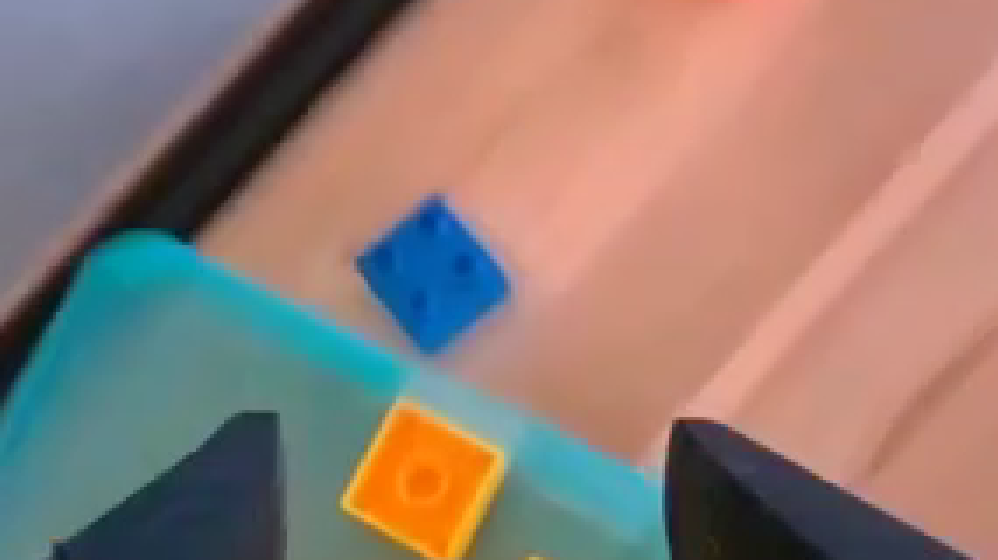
Do you know how wide the blue block at (428, 271) is?
Options: 31 millimeters | 19 millimeters
Answer: 31 millimeters
Estimate depth: the square orange block at (428, 474).
Options: 462 millimeters | 189 millimeters | 295 millimeters
Answer: 295 millimeters
is the square orange block at (428, 474) thinner than 20 millimeters across
Options: No | Yes
Answer: No
